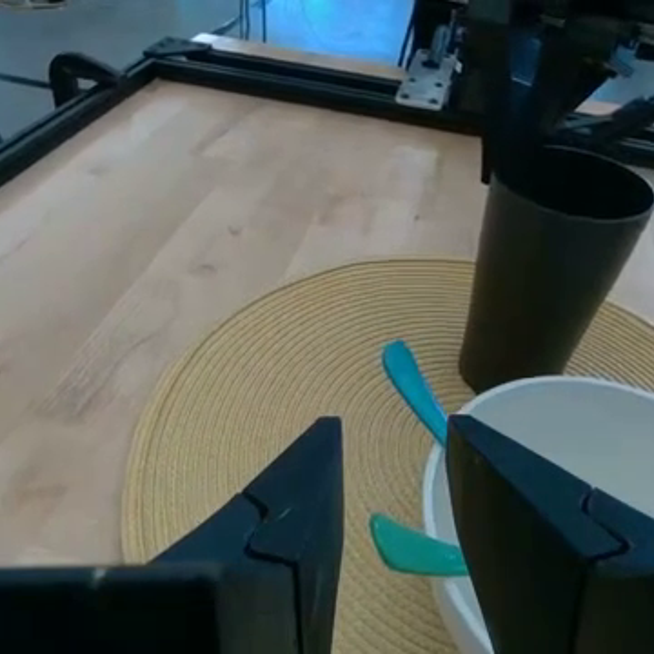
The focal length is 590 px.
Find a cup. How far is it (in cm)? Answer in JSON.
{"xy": [571, 200], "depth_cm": 30.9}
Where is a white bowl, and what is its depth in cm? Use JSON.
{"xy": [647, 451], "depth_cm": 26.3}
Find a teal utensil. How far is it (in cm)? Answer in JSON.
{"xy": [400, 366], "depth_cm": 23.3}
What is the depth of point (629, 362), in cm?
37.8
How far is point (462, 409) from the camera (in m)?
0.246
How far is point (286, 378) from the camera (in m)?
0.346
